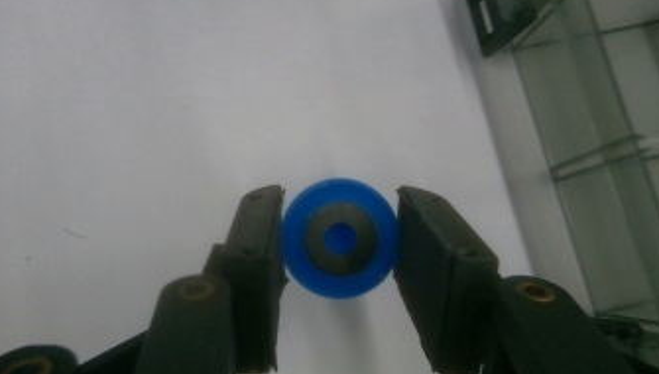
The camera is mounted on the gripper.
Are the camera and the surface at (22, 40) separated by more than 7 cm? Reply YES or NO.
YES.
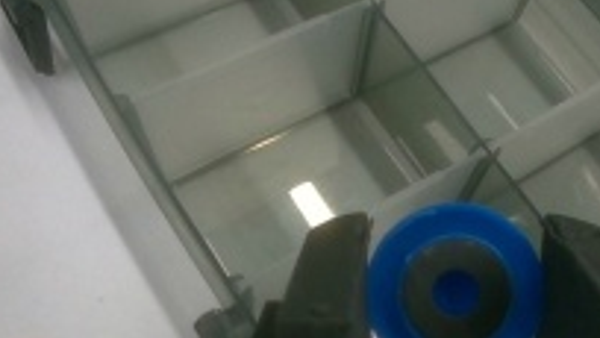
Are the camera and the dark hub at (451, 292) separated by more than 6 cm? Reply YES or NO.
YES.
